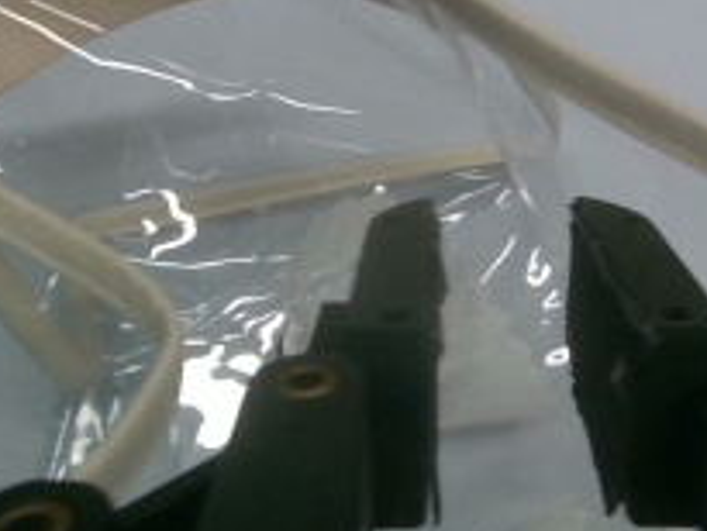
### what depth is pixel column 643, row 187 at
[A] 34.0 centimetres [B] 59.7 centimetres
A

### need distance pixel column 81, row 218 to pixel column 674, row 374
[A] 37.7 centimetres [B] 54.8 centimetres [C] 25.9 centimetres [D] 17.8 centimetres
C

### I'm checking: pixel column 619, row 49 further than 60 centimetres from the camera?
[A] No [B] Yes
A

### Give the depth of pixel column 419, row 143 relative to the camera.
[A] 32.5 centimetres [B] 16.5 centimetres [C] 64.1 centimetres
A

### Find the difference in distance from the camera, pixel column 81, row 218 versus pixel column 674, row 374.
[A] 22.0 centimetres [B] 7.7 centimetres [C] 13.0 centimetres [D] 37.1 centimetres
A

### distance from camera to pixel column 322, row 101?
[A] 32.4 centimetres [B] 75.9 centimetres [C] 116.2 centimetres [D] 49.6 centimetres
A

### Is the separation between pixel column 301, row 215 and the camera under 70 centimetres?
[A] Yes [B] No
A

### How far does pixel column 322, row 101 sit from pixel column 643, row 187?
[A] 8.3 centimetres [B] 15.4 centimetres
B

